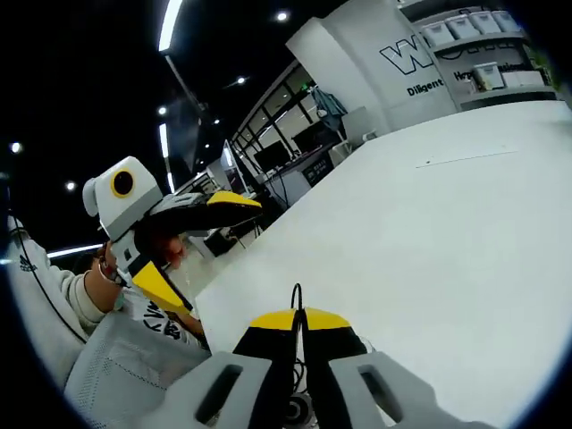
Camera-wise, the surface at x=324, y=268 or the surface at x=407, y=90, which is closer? the surface at x=324, y=268
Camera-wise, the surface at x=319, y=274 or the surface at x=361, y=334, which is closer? the surface at x=361, y=334
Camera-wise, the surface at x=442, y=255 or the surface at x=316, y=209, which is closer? the surface at x=442, y=255
